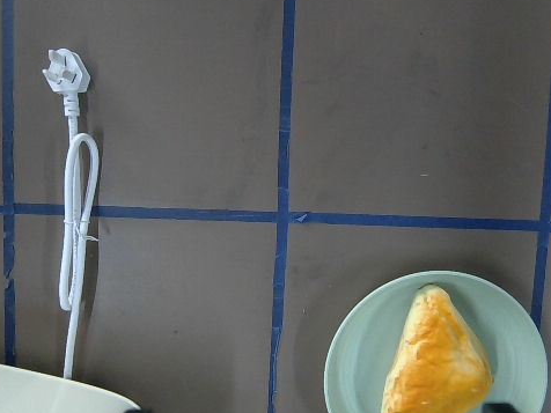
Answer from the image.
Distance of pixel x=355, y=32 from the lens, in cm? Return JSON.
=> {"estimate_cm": 46.8}
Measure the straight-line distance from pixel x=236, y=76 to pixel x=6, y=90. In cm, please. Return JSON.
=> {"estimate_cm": 20.3}
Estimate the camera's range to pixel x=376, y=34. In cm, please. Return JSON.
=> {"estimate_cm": 46.8}
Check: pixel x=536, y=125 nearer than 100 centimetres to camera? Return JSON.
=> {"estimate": true}
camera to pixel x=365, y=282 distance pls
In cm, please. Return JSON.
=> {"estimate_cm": 48.6}
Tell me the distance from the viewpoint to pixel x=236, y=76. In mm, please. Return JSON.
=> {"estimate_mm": 471}
